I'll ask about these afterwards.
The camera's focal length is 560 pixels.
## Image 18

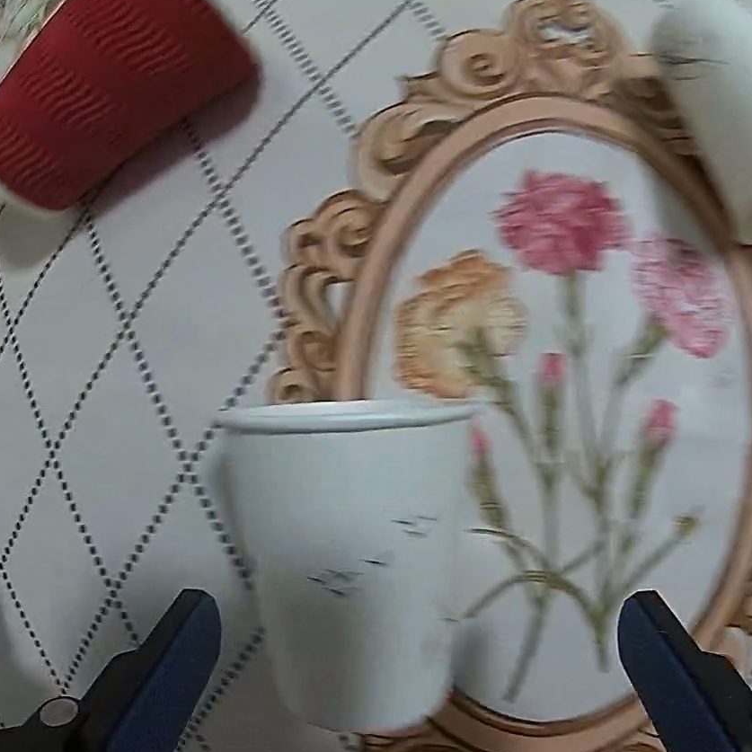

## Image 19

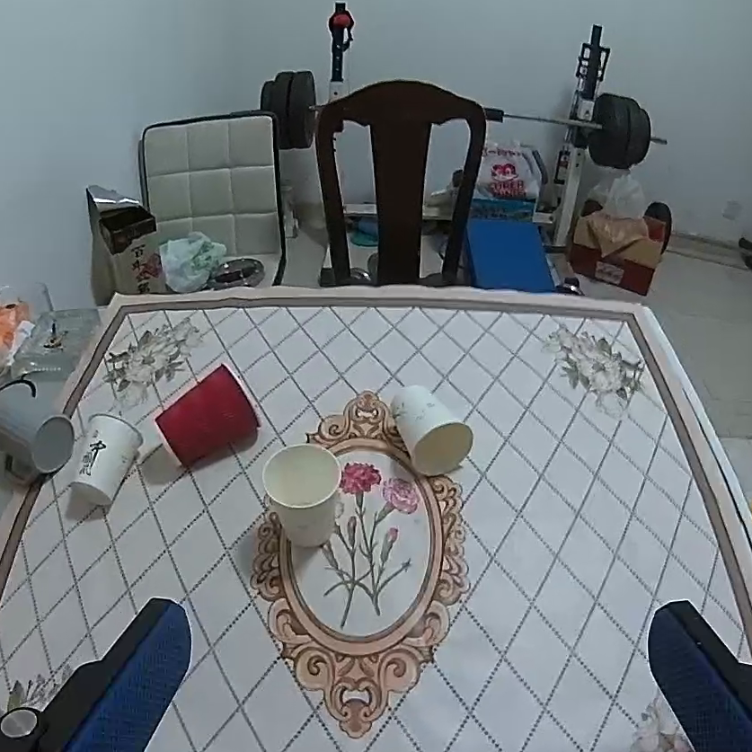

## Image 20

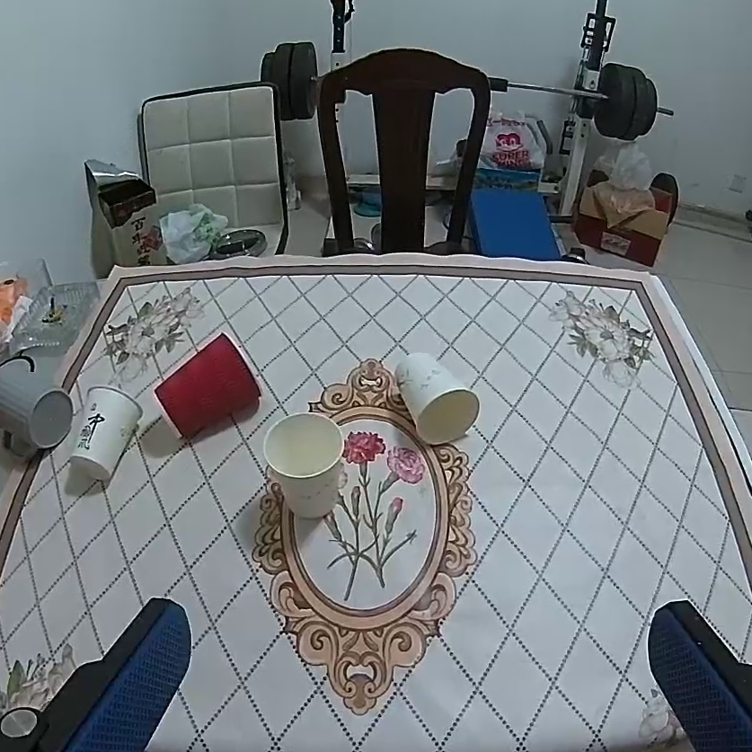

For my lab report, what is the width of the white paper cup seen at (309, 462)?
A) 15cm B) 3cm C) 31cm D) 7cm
D
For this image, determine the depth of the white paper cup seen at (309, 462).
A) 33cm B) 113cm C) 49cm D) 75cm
C
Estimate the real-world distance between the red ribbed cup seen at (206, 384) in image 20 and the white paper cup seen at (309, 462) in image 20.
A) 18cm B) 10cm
A
